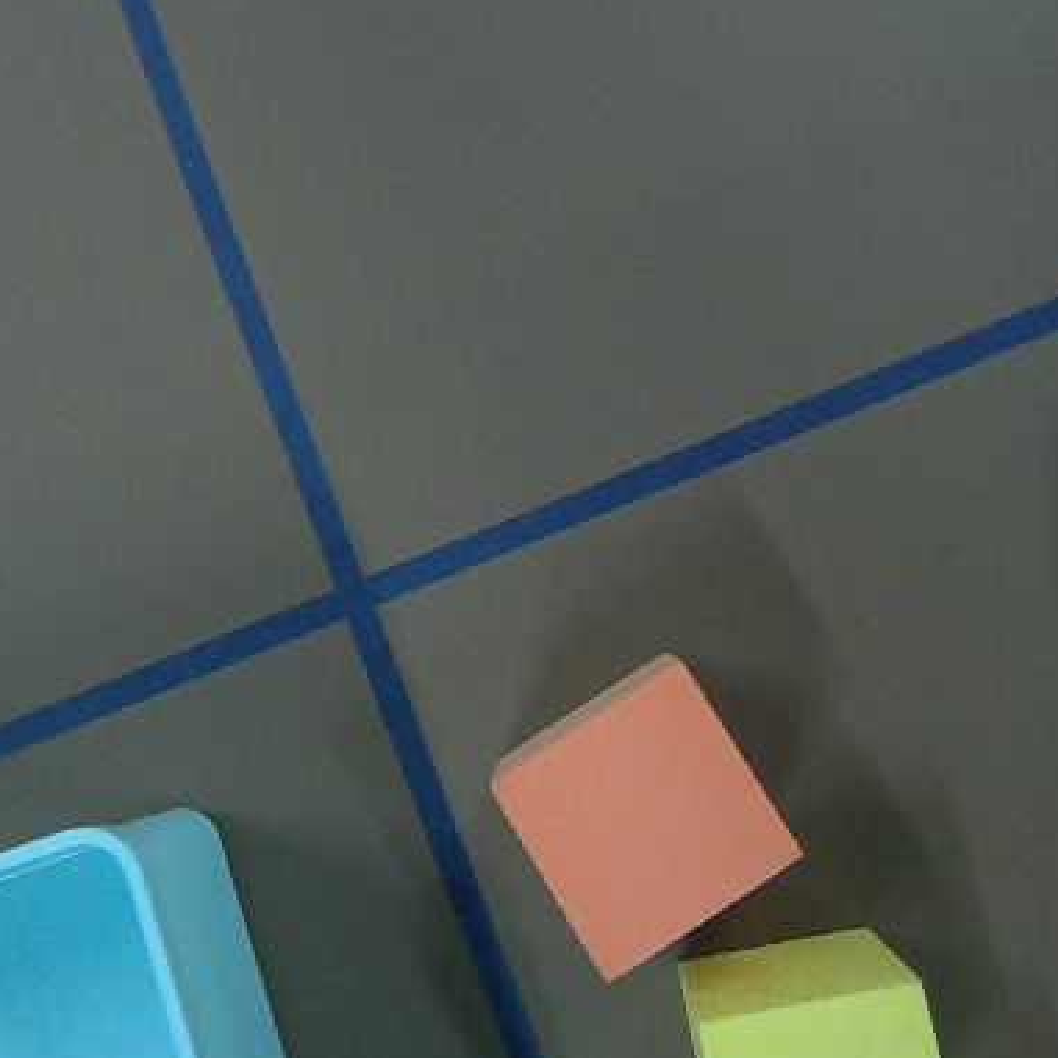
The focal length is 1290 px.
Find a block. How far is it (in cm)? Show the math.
Pixel: (648, 823)
Opposite edges: (576, 712), (704, 917)
Size in pixels = √((704 - 576)² + (917 - 712)²) = 242 px
Real size ≈ 6.4 cm
Distance = focal length · real size / size in pixels = 1290 · 6.4 / 242 = 34.1 cm
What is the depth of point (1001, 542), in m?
0.410
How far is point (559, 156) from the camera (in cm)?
43.4
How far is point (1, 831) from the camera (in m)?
0.419
